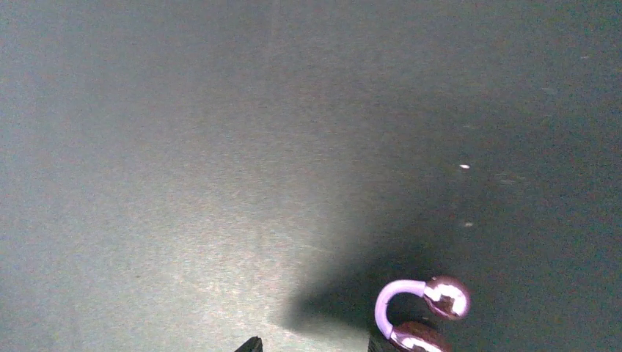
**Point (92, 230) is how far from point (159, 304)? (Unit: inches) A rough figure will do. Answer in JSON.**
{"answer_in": 2}

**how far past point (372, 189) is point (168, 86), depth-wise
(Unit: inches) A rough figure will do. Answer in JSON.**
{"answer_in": 1}

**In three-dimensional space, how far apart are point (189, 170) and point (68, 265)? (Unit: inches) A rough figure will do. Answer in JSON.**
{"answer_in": 3}

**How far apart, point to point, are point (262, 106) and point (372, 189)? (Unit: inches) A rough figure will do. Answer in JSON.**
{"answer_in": 2}

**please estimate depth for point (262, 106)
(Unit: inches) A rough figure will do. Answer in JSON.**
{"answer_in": 5}

